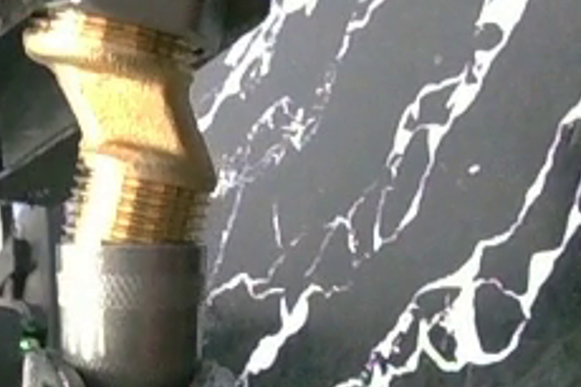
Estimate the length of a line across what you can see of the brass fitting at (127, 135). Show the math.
Physical size ≈ 3.1 cm
Endpoints: (99, 16), (153, 245)
Size in the image = √((153 − 99)² + (245 − 16)²) = 235 px
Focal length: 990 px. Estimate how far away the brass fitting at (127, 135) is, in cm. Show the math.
Depth = focal length × physical size / size in the image = 990 × 3.1 / 235 = 13.1 cm
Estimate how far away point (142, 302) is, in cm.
13.2
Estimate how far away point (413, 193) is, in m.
0.23
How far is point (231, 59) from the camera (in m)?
0.34
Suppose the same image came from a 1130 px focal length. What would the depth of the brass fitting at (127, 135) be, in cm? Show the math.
Depth = focal length × physical size / size in the image = 1130 × 3.1 / 235 = 14.9 cm
